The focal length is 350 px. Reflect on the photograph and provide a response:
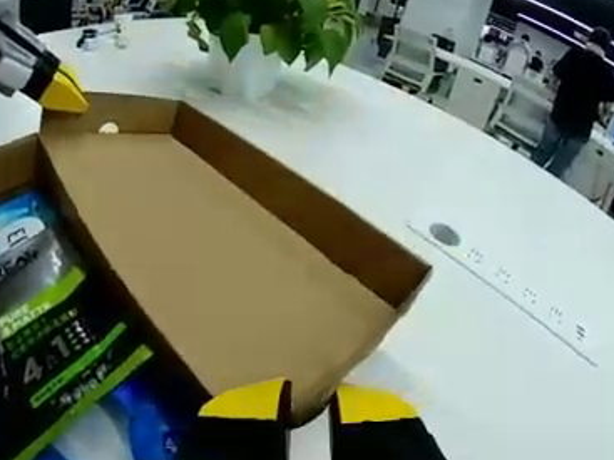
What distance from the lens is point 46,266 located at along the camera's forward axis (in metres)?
0.186

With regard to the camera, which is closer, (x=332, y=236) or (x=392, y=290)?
(x=392, y=290)

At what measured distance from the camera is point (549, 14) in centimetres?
380.7

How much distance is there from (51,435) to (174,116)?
31.8cm

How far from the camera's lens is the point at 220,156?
310mm

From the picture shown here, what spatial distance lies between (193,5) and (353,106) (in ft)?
1.282

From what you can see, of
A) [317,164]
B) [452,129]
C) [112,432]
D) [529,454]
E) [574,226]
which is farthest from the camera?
[452,129]

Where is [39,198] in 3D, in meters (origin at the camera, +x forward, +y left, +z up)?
(0.246, 0.237, 0.028)

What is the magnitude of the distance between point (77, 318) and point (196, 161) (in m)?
0.193

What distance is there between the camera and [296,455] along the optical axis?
0.182m

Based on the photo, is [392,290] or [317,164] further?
[317,164]

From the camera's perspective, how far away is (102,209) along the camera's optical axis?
0.193 meters

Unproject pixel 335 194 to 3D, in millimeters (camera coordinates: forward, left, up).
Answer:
(419, -34, 42)

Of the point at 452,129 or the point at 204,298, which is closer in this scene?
the point at 204,298

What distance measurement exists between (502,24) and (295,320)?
244.28 inches

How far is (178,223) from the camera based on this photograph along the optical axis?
0.219 m

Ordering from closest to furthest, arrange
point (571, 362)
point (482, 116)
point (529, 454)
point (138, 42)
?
point (529, 454)
point (571, 362)
point (138, 42)
point (482, 116)

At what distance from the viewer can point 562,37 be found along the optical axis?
12.541 feet

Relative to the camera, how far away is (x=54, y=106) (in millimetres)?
222

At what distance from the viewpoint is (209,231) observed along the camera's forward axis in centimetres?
22.6

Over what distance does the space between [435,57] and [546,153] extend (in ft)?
4.347

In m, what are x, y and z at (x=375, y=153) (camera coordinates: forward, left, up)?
(0.543, -0.109, 0.122)

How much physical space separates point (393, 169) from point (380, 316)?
1.113 ft
